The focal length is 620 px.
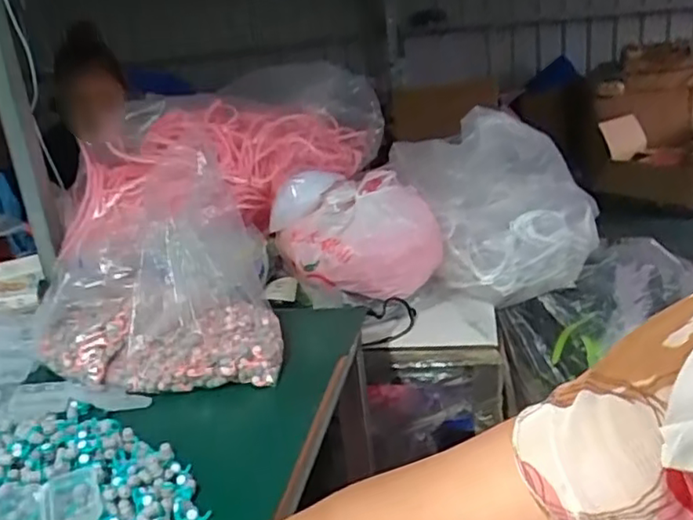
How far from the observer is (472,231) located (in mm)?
1051

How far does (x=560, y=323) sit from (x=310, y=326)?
390mm

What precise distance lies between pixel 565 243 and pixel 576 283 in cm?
8.6

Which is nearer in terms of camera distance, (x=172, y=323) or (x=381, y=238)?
(x=172, y=323)

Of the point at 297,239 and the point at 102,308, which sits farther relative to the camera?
the point at 297,239

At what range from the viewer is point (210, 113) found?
1022 millimetres

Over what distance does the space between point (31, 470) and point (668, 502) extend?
0.486 metres

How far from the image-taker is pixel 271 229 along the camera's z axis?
101.2 centimetres

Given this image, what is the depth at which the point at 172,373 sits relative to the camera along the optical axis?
683 millimetres

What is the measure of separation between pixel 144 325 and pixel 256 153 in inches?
14.89

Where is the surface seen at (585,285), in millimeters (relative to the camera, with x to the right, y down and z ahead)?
(360, 38, 940)

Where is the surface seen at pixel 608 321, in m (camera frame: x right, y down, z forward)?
(0.389, 0.091, 0.924)

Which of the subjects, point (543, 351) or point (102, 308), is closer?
point (102, 308)

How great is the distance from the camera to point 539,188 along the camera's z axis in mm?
1099

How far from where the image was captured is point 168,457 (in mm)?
559

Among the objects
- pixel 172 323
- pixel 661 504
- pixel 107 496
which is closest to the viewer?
pixel 661 504

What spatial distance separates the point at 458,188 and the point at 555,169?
0.625 ft

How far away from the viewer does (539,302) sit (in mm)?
971

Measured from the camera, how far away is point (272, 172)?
1.011 metres

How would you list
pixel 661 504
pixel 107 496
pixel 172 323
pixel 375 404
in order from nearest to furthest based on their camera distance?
pixel 661 504
pixel 107 496
pixel 172 323
pixel 375 404

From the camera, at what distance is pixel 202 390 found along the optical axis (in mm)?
687

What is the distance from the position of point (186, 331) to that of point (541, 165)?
0.678 m

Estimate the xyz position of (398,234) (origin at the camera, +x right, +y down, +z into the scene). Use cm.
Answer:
(8.0, -3.9, 95.5)
